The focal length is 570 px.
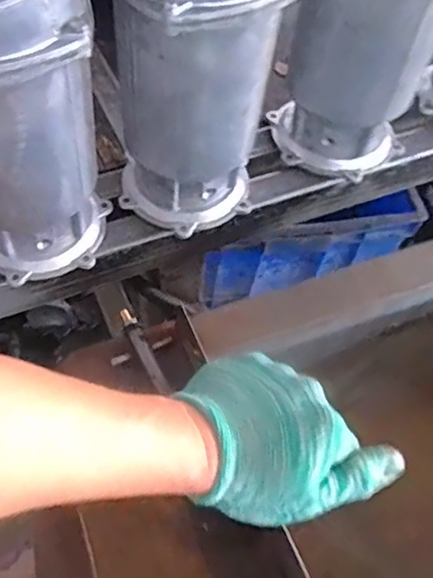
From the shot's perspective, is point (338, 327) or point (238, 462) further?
point (338, 327)

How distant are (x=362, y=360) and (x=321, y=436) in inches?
10.19

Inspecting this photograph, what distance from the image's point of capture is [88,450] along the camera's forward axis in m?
0.30

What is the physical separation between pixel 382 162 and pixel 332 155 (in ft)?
0.18

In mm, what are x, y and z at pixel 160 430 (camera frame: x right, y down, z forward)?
(-33, 78, 329)

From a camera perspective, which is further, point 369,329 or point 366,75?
point 369,329

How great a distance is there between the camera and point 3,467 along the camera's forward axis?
10.37 inches

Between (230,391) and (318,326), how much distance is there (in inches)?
6.50

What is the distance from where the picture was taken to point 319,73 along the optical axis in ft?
1.70

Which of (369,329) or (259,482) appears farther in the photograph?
(369,329)

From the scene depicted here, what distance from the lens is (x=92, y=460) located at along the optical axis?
0.30 metres

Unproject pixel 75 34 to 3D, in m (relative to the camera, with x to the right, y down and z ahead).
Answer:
(-0.087, -0.157, 0.330)

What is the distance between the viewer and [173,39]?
374mm

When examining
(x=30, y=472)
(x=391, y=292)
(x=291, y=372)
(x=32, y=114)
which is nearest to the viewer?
(x=30, y=472)

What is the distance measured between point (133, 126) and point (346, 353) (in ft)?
1.03

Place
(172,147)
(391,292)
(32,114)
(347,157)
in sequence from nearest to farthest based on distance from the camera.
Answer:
(32,114), (172,147), (391,292), (347,157)

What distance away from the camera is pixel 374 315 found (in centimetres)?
55.6

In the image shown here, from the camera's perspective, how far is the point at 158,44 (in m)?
0.38

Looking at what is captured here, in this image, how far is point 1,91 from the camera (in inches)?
12.86

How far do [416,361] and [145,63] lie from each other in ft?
1.29

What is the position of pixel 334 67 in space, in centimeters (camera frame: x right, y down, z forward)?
(10.1, -19.6, 50.7)

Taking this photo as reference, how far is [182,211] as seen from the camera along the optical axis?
21.53 inches

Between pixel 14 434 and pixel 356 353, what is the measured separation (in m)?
0.42
